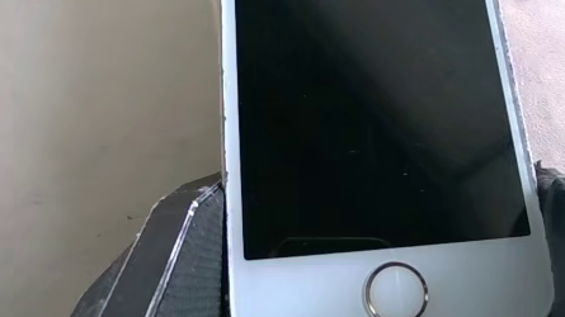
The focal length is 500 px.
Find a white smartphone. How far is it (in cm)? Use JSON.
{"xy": [385, 221], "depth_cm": 8.8}
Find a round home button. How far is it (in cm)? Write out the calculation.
Location: (396, 294)
Endpoints: (373, 271), (418, 316)
Size in the image = sqrt((418 - 373)^2 + (316 - 271)^2) = 64 px
True size ≈ 1.0 cm
Distance = focal length * true size / size in the image = 500 * 1.0 / 64 = 7.8 cm
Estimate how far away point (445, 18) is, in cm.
10.2
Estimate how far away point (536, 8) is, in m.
0.125
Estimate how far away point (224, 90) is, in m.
0.093
